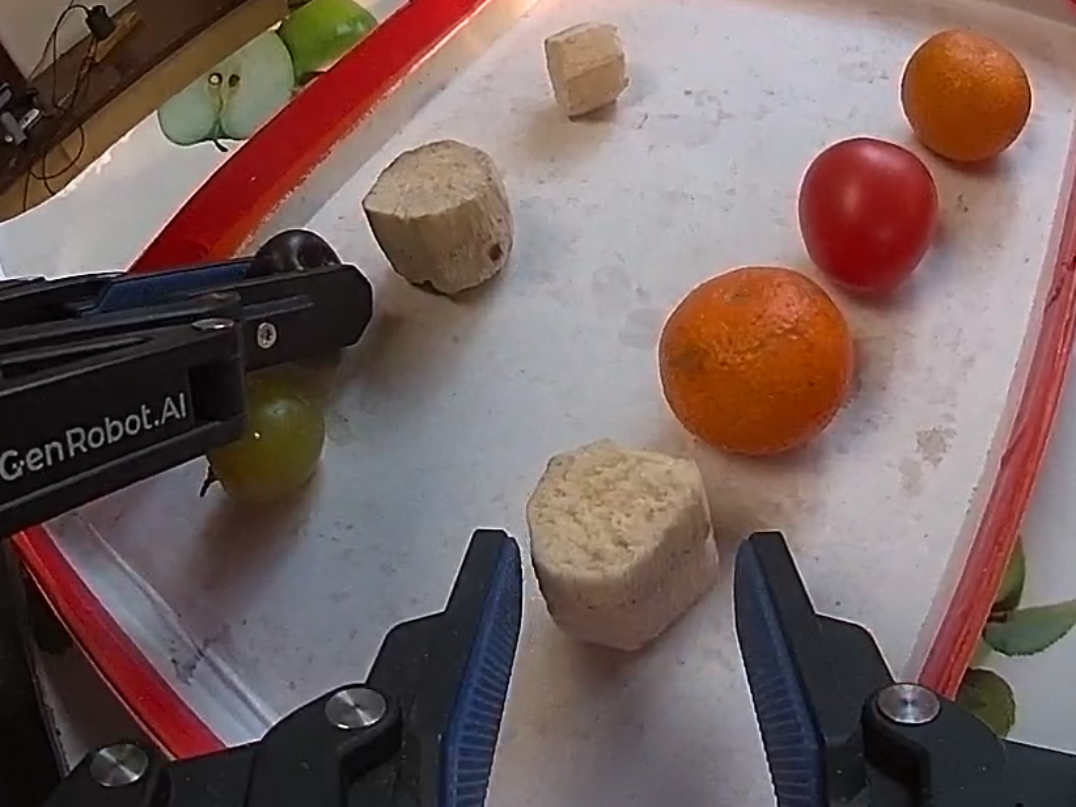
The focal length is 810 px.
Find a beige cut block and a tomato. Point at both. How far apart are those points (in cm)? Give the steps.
Beige cut block: pixel (621, 546), depth: about 11.9 cm
Tomato: pixel (867, 215), depth: about 15.9 cm
Gap across the image: about 7.6 cm
Depth gap = 15.9 - 11.9 = 4.0 cm
Total distance = sqrt(gap across the image^2 + depth gap^2) = sqrt(7.6^2 + 4.0^2) = 8.6 cm
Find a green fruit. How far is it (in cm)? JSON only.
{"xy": [267, 442], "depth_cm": 15.6}
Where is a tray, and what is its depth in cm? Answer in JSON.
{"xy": [1070, 258], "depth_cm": 14.9}
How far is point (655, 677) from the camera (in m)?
0.136
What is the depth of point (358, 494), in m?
0.167
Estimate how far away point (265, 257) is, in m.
0.182
